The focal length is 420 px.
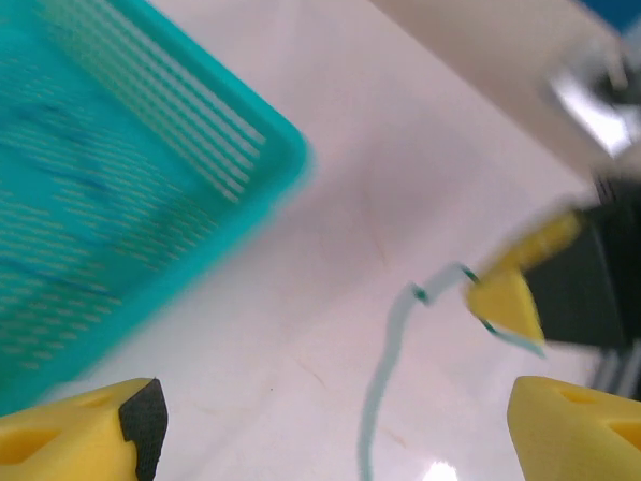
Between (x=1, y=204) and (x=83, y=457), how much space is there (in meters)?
0.322

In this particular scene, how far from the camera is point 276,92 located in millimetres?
457

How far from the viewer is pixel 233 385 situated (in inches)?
11.95

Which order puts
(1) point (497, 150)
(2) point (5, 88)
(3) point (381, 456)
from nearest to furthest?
(3) point (381, 456), (2) point (5, 88), (1) point (497, 150)

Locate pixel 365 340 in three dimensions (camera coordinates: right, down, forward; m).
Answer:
(0.038, 0.083, 0.350)

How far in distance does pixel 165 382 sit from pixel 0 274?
136 millimetres

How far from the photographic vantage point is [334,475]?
29.5 cm

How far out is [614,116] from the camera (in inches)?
6.54

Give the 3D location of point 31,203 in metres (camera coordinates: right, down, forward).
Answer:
(-0.218, -0.028, 0.320)

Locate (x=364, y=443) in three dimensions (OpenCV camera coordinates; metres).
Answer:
(0.033, 0.151, 0.310)

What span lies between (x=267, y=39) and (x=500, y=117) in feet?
1.046

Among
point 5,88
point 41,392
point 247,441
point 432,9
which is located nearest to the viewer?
point 41,392

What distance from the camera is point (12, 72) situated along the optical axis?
1.204 feet

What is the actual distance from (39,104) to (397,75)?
39.2 centimetres

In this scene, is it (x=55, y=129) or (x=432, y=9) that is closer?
(x=55, y=129)

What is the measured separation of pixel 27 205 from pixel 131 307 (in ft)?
0.582

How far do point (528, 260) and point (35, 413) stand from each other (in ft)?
0.611

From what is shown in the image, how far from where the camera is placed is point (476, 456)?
330 mm

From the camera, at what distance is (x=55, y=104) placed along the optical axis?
1.195 feet

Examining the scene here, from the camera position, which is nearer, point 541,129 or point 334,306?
point 334,306

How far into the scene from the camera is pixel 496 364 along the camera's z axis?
376mm

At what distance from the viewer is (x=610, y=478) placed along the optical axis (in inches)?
2.38

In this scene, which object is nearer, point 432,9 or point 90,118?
point 90,118
